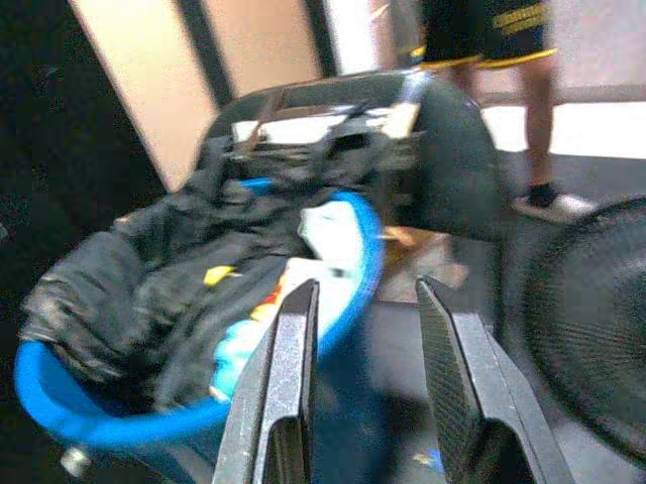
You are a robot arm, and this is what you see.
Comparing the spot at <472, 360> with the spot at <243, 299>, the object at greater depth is the spot at <243, 299>.
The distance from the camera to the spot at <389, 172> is 39.4 cm.
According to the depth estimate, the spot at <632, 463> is 42.3 cm from the camera.
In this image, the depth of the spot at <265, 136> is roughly 47.4 cm.
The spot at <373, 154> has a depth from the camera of 39.4 cm.
